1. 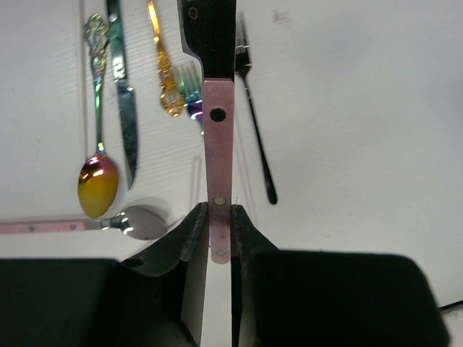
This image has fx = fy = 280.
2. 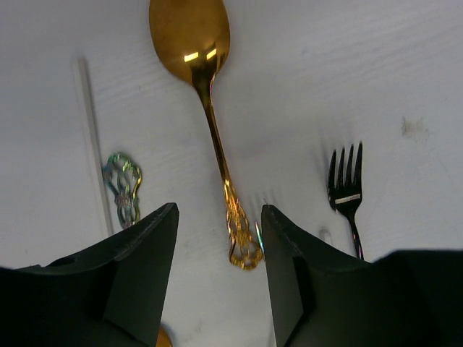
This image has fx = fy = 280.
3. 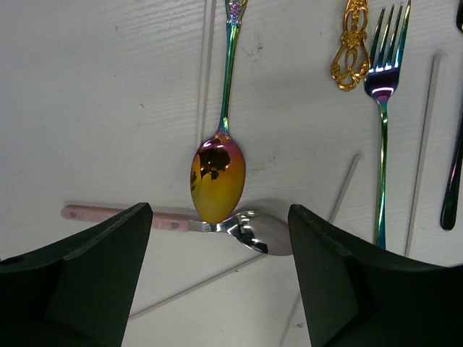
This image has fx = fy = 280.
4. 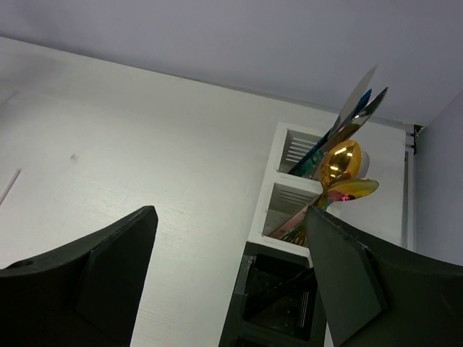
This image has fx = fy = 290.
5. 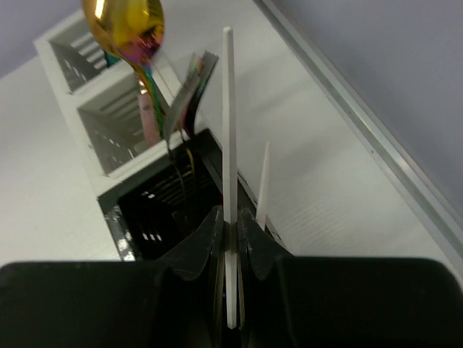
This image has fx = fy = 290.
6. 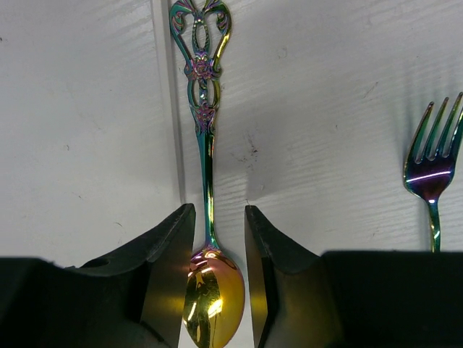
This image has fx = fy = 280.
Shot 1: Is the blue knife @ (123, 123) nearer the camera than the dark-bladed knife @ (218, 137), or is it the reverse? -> The dark-bladed knife
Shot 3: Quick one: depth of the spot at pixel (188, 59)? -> 0.198m
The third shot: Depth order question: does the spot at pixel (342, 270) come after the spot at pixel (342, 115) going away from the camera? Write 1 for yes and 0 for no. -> 0
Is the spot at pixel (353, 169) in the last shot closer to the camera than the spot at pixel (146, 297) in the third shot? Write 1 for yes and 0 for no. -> 1
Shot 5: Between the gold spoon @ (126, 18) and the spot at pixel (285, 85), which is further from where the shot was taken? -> The spot at pixel (285, 85)
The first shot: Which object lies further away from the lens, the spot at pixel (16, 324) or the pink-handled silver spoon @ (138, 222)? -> The pink-handled silver spoon @ (138, 222)
